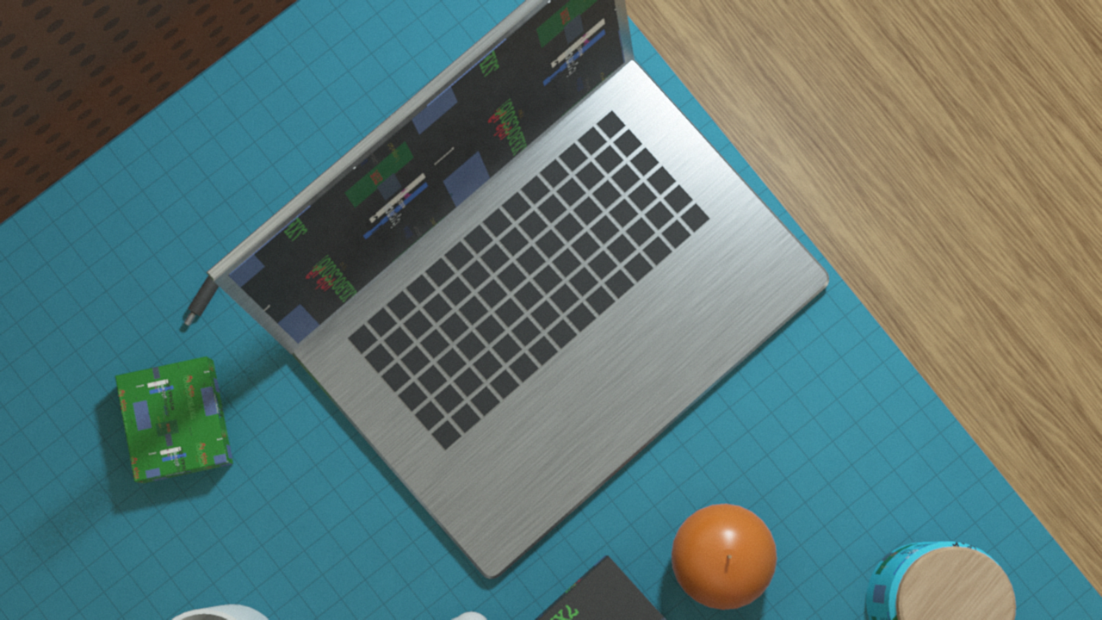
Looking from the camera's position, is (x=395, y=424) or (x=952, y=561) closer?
(x=952, y=561)

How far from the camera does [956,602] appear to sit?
1.259 m

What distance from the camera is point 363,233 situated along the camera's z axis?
130.2cm

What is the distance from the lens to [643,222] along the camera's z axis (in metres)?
1.399

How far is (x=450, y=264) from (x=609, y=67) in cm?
18.9

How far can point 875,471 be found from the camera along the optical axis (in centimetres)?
138.8

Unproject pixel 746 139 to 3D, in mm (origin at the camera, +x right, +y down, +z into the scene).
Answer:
(230, -201, 2204)

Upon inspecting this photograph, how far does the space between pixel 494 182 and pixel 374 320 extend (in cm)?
13.8

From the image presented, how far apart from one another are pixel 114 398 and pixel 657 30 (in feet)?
3.357

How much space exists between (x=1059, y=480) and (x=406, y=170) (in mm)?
1157

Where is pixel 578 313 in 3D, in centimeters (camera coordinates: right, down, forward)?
(2.0, 0.3, 139.0)

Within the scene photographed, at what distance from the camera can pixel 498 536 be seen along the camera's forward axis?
1370 mm

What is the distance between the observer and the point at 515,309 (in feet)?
4.561

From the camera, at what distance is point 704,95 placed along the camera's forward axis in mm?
2210

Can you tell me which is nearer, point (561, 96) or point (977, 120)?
point (561, 96)

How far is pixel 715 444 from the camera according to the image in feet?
4.562

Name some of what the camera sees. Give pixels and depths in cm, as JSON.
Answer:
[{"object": "box", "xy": [174, 419], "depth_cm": 136.1}, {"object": "laptop", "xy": [523, 275], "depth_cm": 139.3}]
